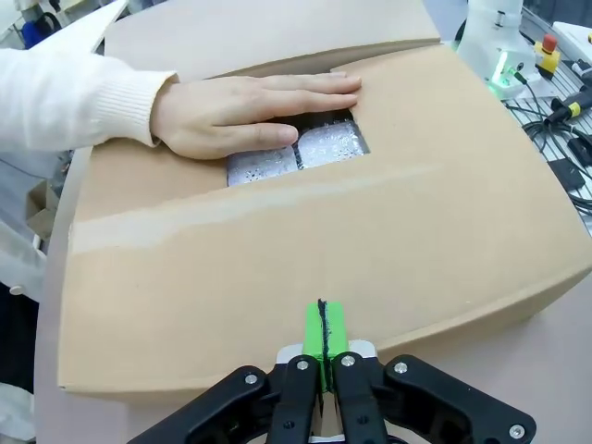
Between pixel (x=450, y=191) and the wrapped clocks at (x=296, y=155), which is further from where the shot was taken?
The wrapped clocks at (x=296, y=155).

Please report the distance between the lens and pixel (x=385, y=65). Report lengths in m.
0.267 m.

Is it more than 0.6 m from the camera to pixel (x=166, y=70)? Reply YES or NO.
NO.

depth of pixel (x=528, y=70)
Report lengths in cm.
55.8 cm.

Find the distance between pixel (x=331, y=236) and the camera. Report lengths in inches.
7.1 in.

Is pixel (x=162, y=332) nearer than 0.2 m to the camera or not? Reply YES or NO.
YES.

